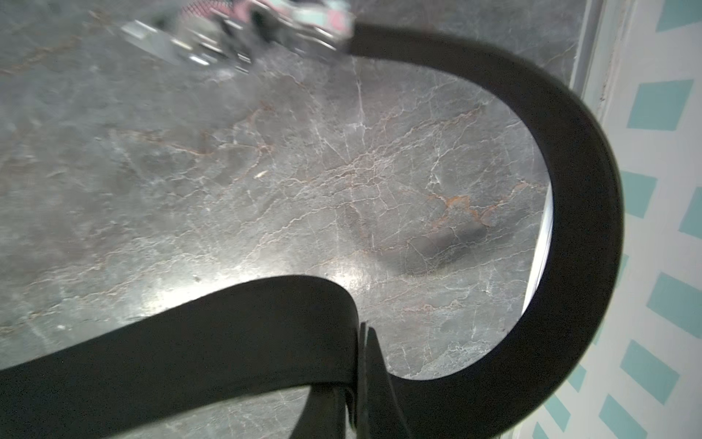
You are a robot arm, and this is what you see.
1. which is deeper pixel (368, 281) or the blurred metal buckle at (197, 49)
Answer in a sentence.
Between the blurred metal buckle at (197, 49) and pixel (368, 281), the one that lies farther from the camera is pixel (368, 281).
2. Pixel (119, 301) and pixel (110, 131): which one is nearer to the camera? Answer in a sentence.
Checking pixel (119, 301) against pixel (110, 131), the one with less depth is pixel (110, 131).
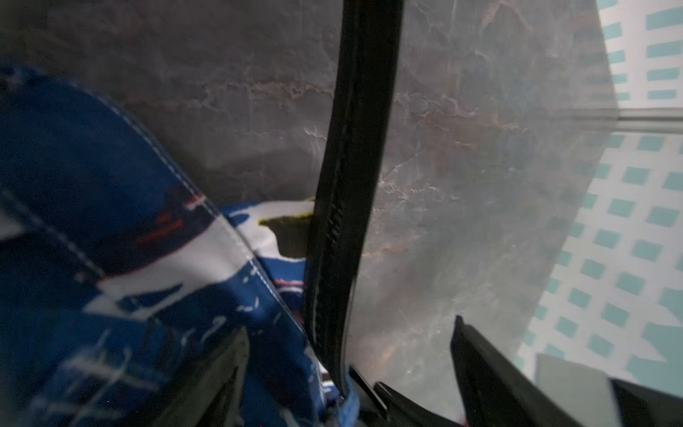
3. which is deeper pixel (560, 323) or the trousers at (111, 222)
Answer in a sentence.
Between the trousers at (111, 222) and pixel (560, 323), the one that lies farther from the camera is pixel (560, 323).
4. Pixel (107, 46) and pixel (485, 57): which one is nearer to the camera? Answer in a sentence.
Checking pixel (107, 46) against pixel (485, 57), the one with less depth is pixel (107, 46).
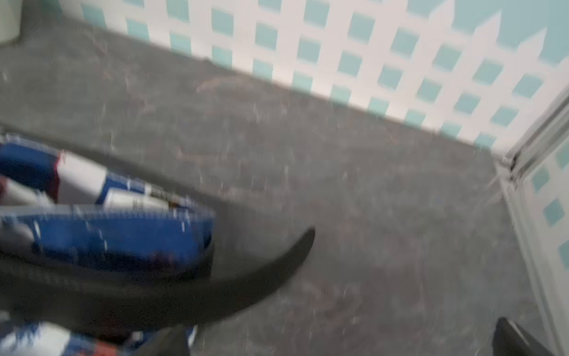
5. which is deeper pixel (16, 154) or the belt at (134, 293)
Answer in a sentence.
Between the belt at (134, 293) and pixel (16, 154), the one that lies farther from the camera is pixel (16, 154).
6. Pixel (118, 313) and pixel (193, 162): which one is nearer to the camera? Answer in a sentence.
Checking pixel (118, 313) against pixel (193, 162), the one with less depth is pixel (118, 313).
